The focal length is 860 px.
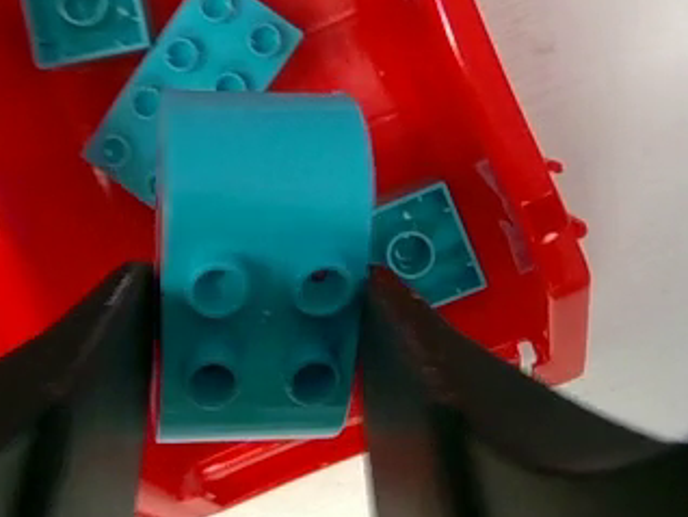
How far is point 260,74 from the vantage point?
0.740ft

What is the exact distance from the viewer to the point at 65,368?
9.4 centimetres

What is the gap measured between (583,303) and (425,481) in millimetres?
117

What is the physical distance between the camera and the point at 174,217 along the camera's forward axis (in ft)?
0.416

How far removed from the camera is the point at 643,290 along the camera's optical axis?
262 mm

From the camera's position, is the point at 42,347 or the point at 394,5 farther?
the point at 394,5

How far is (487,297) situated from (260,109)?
11.5 centimetres

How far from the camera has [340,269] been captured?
0.435ft

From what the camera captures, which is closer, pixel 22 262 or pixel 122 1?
pixel 22 262

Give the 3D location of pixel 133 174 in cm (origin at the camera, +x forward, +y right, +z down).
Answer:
(22.9, -5.8, -2.3)

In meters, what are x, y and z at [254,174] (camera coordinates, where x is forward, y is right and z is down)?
(0.128, -0.014, -0.013)

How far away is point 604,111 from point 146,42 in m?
0.132

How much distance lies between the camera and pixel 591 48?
247 mm

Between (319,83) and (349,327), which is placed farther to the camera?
(319,83)

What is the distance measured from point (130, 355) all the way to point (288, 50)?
0.128m

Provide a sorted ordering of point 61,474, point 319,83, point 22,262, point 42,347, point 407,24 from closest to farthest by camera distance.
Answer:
point 61,474, point 42,347, point 22,262, point 407,24, point 319,83

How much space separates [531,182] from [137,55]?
0.118 metres

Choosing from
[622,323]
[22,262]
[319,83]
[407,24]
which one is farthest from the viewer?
[622,323]

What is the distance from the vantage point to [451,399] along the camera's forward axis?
89 millimetres

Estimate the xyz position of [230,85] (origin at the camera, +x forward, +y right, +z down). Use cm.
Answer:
(22.6, -3.1, -4.7)

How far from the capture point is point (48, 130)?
0.216 meters

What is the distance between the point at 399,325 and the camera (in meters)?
0.112

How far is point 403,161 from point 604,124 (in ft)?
0.193
